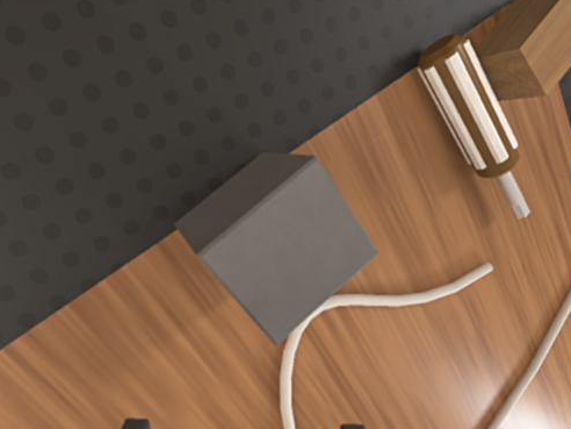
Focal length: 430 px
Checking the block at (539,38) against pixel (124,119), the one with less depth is pixel (124,119).
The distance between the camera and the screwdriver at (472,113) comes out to 8.5 in.
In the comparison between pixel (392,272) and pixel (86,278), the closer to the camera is pixel (86,278).
